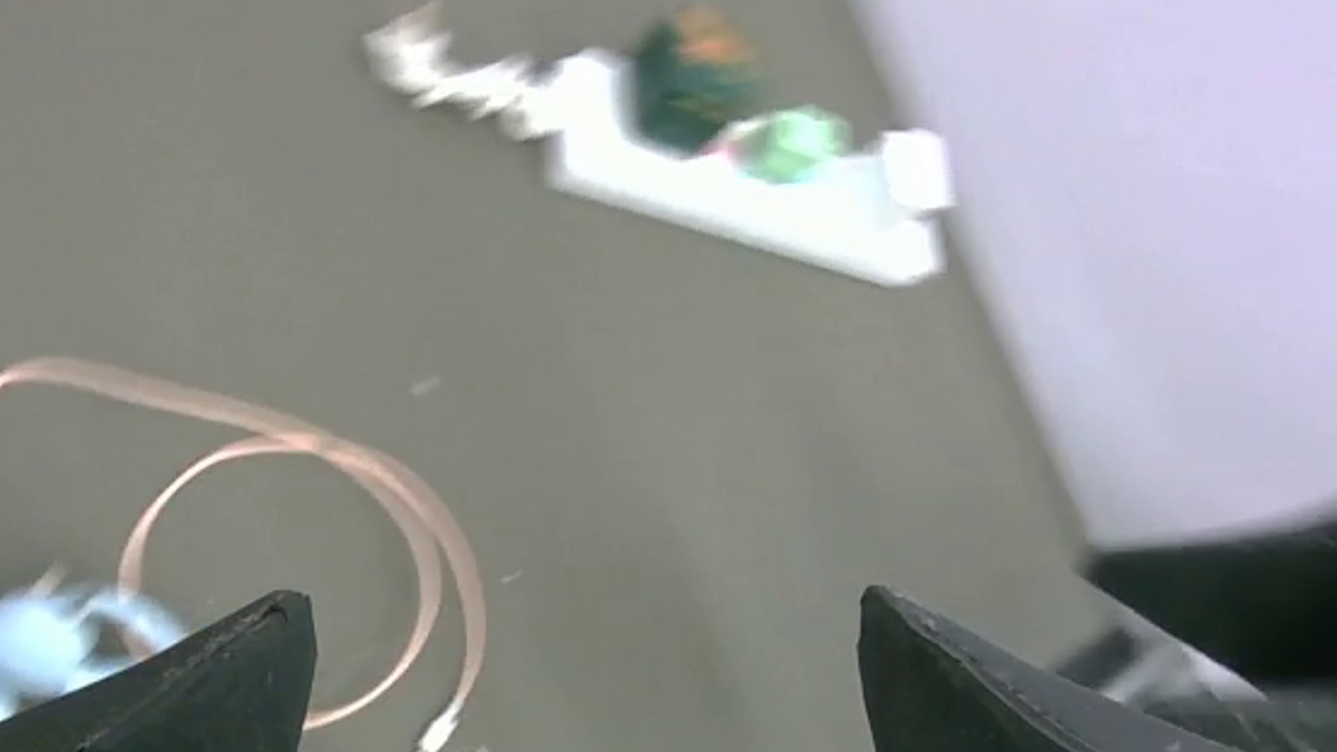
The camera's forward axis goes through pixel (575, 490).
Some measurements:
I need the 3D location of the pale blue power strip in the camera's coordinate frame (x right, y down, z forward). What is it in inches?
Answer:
(-7.5, 2.2, 12.9)
